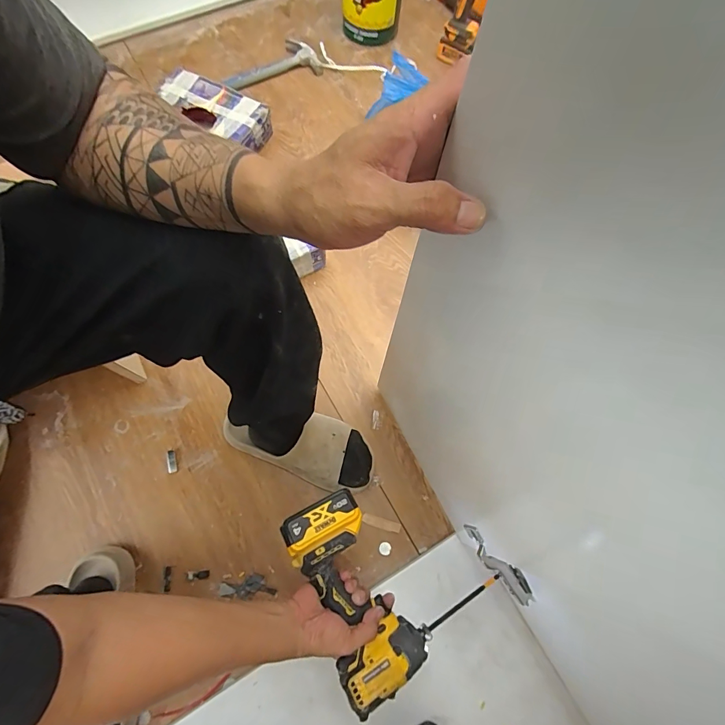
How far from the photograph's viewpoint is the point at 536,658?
2.165 feet

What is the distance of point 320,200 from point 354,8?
1.172m

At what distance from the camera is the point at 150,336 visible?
38.6 centimetres

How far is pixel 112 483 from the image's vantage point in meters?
0.725

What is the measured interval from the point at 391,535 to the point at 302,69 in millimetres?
1189

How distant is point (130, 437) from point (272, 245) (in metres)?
0.596

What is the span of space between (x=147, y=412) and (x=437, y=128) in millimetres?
765

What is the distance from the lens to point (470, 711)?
0.618 meters

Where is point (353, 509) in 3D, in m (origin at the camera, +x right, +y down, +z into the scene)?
(-0.013, 0.210, 0.557)

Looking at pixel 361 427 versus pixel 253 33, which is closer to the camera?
pixel 361 427

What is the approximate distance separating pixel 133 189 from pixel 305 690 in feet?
2.393

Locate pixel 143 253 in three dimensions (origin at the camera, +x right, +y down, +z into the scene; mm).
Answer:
(-188, -93, 332)

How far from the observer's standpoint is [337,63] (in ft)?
3.597

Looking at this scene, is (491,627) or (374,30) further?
(374,30)

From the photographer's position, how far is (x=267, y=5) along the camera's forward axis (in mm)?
1125

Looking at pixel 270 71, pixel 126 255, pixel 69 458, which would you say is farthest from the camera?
pixel 270 71

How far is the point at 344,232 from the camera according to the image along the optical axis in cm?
22.6

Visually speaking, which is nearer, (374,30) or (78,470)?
(78,470)

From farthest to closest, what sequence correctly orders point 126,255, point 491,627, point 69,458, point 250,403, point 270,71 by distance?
point 270,71 > point 69,458 > point 491,627 > point 250,403 > point 126,255

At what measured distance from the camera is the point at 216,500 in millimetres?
723

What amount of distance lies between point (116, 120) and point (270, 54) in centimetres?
106.3

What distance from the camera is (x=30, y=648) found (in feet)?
0.851

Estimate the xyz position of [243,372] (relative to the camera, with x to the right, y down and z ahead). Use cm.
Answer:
(-14.0, 1.2, 45.8)
